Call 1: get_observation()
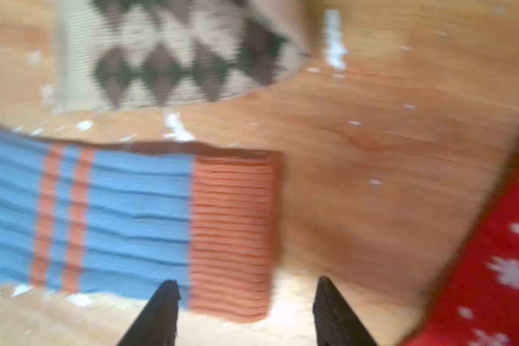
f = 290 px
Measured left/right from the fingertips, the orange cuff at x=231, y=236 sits 1 cm to the left.
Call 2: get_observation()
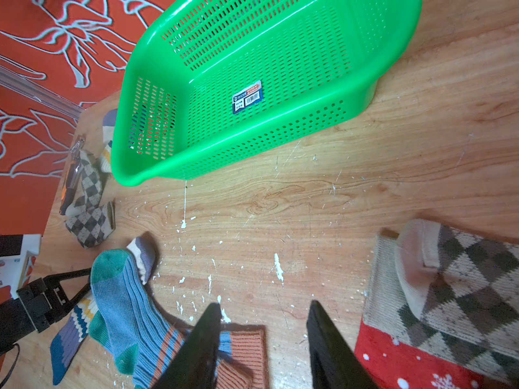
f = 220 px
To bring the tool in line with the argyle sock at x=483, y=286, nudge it right.
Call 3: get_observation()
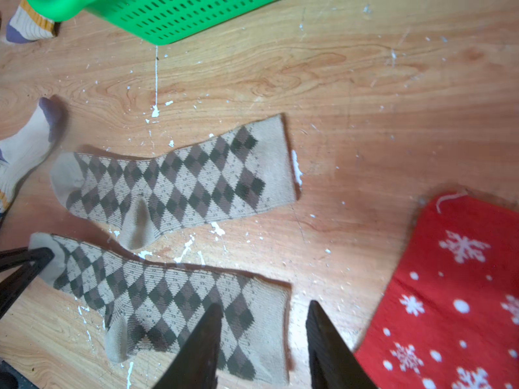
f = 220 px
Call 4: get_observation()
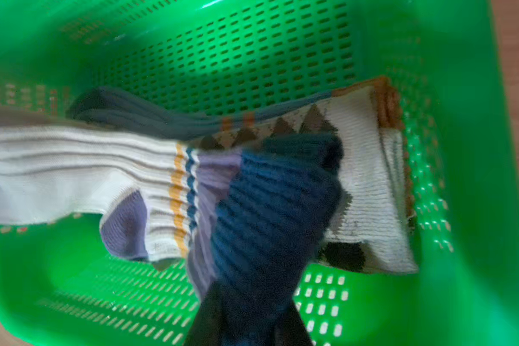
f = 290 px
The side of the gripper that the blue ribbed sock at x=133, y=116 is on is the left.
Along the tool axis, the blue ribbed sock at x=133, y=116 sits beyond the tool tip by 19 cm.
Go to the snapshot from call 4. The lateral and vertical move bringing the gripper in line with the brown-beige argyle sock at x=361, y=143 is 6 cm to the right and 1 cm up.
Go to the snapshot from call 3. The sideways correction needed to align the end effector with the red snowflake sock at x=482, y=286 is 13 cm to the right.
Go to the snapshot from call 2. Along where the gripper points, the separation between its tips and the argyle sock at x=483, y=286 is 5 cm.
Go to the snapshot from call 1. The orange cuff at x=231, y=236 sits 14 cm from the camera.
